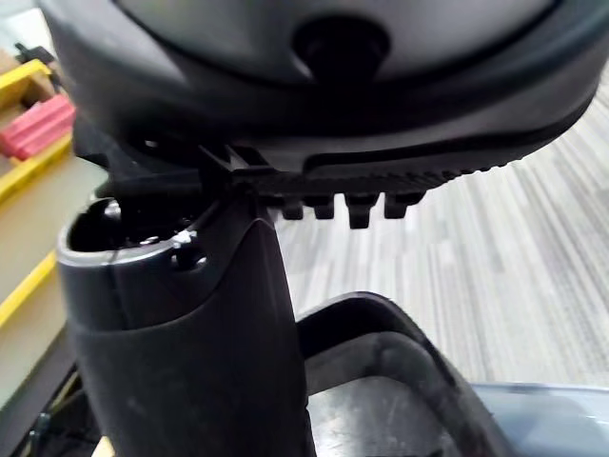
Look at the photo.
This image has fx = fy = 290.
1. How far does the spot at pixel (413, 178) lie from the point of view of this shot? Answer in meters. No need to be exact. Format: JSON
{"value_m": 0.06}
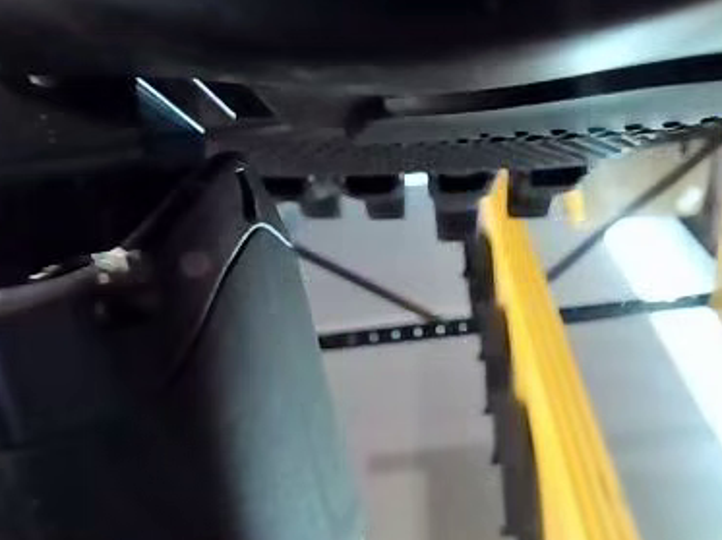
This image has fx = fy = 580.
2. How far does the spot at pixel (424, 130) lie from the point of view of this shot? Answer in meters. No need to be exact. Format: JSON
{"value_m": 0.07}
